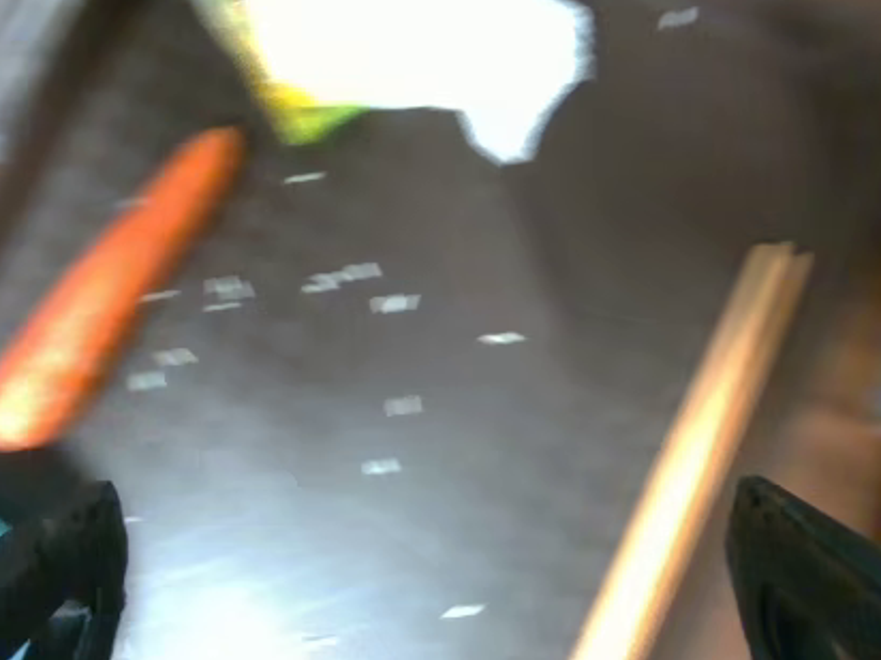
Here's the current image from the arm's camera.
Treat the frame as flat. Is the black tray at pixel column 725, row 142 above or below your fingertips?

above

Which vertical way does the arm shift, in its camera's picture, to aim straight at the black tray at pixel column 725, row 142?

up

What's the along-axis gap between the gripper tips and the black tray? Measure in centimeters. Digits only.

17.9

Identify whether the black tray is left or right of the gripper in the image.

right

